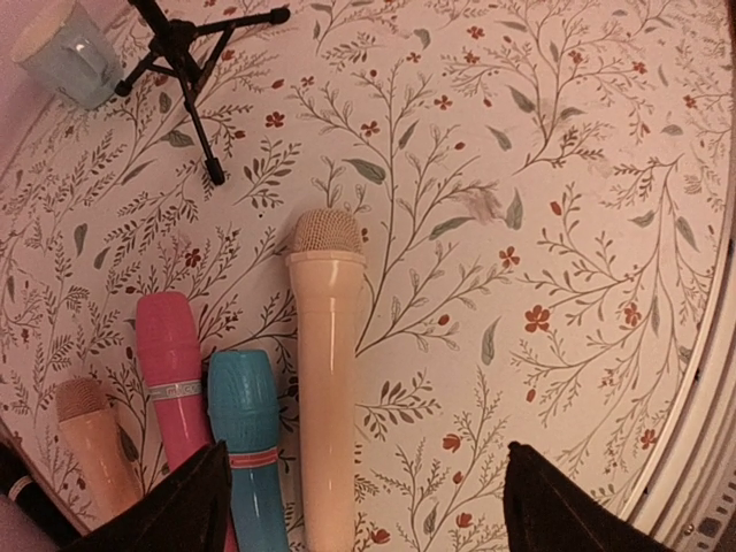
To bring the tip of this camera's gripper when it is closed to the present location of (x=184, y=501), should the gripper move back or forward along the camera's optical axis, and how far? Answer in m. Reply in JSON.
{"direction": "back", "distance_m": 0.026}

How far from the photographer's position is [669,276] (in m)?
0.238

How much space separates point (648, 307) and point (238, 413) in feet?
0.940

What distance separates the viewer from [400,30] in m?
0.309

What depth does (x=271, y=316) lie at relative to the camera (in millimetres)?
262

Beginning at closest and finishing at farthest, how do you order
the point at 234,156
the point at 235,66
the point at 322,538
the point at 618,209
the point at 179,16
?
the point at 322,538
the point at 618,209
the point at 234,156
the point at 235,66
the point at 179,16

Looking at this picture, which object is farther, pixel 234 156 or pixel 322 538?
pixel 234 156

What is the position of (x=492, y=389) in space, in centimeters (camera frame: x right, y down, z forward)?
(8.3, 7.7, 23.7)

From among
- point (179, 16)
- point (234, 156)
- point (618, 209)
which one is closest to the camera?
point (618, 209)

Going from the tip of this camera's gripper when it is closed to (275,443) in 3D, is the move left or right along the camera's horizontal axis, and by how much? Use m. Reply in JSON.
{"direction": "left", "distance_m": 0.055}

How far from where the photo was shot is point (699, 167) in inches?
9.98

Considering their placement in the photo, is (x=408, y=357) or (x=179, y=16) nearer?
(x=408, y=357)

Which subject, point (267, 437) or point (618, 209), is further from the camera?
point (618, 209)

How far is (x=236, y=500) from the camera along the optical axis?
0.669 ft

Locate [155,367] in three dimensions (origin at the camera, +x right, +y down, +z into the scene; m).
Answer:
(-0.132, 0.061, 0.219)

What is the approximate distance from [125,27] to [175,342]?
415 mm

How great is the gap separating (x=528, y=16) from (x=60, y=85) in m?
0.456

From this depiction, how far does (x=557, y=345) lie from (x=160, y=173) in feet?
1.108

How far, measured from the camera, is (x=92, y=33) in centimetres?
25.9

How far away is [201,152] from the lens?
0.299m

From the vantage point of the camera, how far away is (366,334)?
0.253m

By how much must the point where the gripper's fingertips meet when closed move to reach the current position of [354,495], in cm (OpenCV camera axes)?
(-0.6, 8.6, 12.1)

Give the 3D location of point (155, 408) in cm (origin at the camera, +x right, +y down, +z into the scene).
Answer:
(-13.5, 8.9, 21.9)

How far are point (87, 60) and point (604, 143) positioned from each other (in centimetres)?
46.1

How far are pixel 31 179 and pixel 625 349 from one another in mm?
587

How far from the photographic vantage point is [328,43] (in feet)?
1.026

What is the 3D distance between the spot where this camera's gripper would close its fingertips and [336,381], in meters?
0.126
